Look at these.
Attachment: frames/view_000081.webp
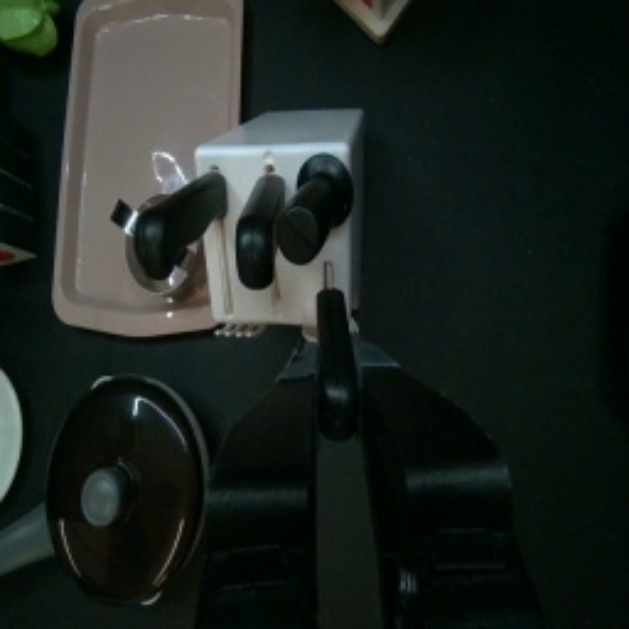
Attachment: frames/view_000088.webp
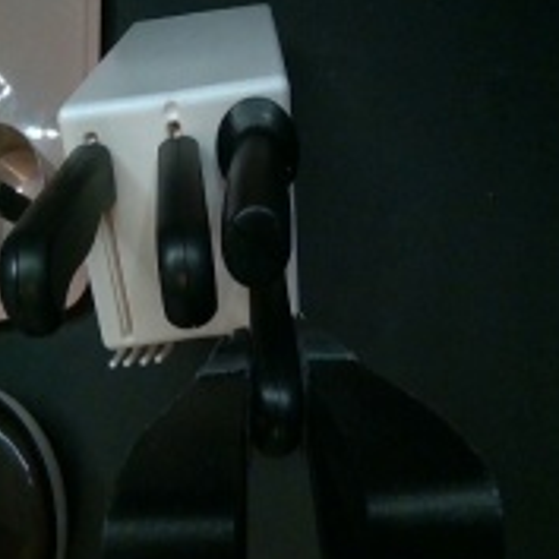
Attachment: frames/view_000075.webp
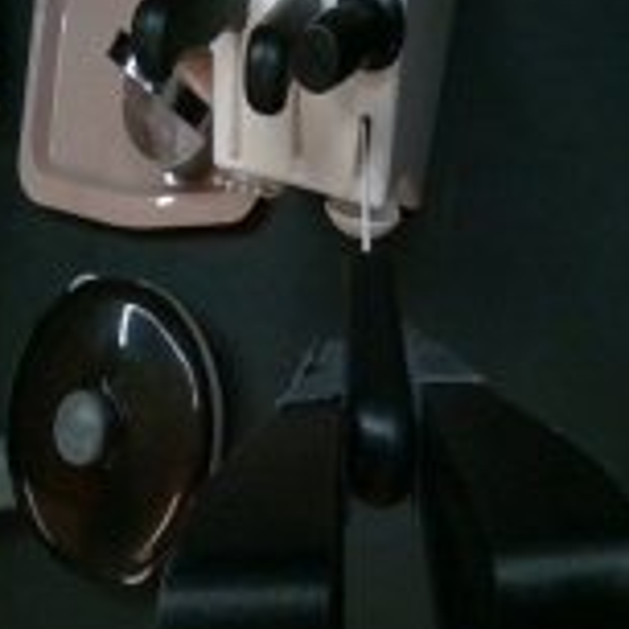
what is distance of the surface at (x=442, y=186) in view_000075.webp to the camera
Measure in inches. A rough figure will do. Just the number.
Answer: 13
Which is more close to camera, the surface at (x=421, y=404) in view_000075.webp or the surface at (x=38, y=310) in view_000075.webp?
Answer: surface at (x=421, y=404) in view_000075.webp
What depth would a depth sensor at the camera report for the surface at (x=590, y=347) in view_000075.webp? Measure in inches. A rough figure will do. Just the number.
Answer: 12
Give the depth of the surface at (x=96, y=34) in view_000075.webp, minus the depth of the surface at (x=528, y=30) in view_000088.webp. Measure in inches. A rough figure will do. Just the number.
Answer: 4
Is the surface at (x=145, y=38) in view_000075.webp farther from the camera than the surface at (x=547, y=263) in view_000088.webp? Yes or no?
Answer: no
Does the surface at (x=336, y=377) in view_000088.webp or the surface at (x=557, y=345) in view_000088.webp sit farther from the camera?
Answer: surface at (x=557, y=345) in view_000088.webp
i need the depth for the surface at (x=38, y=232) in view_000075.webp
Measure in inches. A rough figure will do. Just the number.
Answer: 16
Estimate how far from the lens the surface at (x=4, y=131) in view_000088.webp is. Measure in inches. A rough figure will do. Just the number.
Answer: 10
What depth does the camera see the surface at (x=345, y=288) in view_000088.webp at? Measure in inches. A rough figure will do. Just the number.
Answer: 11
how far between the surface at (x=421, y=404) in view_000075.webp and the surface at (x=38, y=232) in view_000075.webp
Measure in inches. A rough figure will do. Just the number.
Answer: 14
